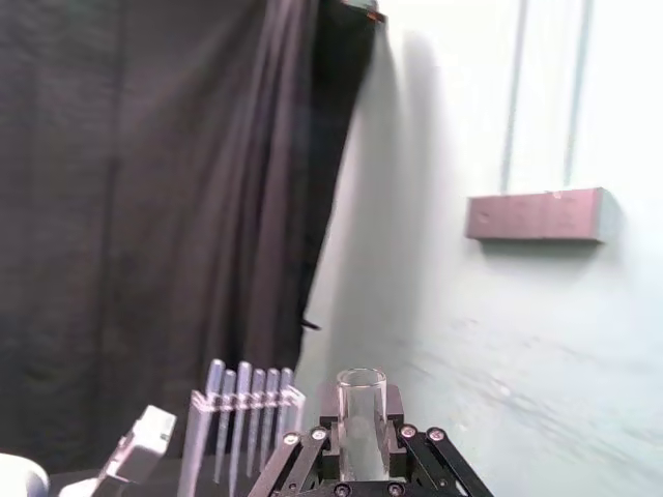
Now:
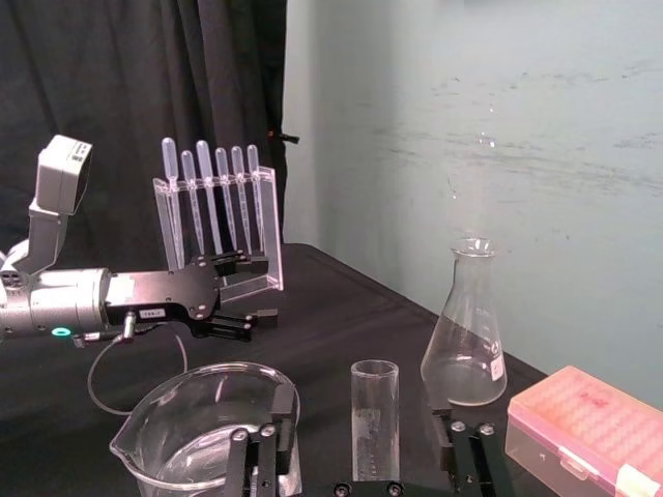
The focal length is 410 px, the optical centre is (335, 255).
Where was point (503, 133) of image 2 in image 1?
[516, 383]
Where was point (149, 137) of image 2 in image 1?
[185, 305]
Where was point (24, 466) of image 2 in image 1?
out of view
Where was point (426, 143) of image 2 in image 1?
[441, 368]
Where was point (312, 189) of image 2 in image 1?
[321, 373]
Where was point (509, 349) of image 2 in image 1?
out of view
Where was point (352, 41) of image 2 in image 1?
[383, 258]
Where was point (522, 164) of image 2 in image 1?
[534, 419]
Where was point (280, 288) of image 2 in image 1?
out of view
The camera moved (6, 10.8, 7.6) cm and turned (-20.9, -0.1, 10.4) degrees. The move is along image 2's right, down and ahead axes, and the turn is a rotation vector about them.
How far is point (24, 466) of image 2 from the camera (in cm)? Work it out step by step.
In image 1: out of view, so can't triangulate
Depth by eye ≈ 34.6 cm
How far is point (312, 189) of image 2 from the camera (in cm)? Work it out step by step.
In image 1: (321, 373)
Lens distortion: small
Corrected for the turn = (321, 373) rotated by (20.9, 0.1, -10.4) degrees = (330, 222)
Shift in y = 222 - 189 = 33 px
Pixels from centre = 222 - 255 = -33 px
Depth = (focal length · move down - pixels from centre · move ahead) / shift = (410 · 10.8 - (-33) · 7.6) / 33 = (4428 - (-250.8)) / 33 = 4678.8 / 33 = 141.8 cm
